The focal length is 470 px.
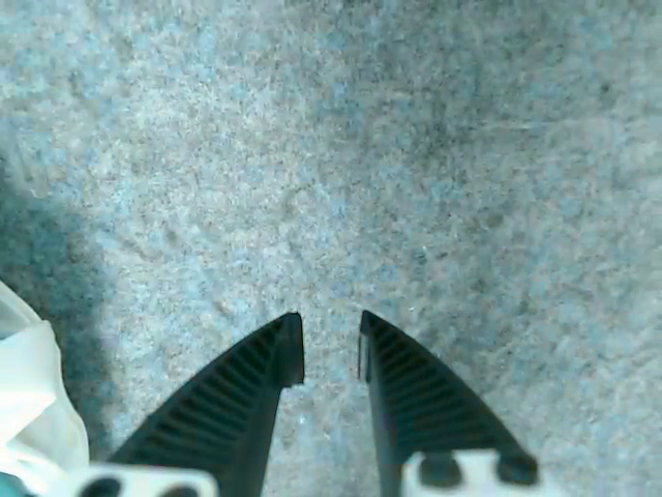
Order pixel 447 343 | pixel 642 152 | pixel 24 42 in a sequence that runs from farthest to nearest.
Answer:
1. pixel 447 343
2. pixel 642 152
3. pixel 24 42

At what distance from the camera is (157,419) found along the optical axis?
0.089m

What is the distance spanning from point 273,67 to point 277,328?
3.28 inches

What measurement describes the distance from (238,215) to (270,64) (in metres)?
0.053

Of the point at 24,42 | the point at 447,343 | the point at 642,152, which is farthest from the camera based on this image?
the point at 447,343

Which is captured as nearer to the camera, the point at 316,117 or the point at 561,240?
the point at 316,117

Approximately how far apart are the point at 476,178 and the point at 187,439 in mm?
128

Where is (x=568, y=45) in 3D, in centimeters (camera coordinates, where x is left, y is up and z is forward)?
(-7.6, 6.5, 14.9)

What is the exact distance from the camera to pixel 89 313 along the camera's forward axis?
184 mm

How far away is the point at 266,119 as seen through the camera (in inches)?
6.16

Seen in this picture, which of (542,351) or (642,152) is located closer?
(642,152)

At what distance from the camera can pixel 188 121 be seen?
0.512 feet

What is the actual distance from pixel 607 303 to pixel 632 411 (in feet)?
0.210

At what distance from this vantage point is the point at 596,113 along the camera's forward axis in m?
0.159

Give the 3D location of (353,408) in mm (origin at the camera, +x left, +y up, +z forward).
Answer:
(-11, -71, 210)

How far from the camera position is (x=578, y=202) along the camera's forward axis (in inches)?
6.75

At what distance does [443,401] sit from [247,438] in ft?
0.128

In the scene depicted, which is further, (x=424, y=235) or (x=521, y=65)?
(x=424, y=235)

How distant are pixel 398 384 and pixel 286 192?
0.289ft

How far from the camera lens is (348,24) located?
14.5 centimetres

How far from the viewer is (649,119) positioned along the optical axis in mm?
160

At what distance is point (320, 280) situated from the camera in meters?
0.182

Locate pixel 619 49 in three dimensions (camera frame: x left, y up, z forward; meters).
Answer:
(-0.093, 0.065, 0.150)
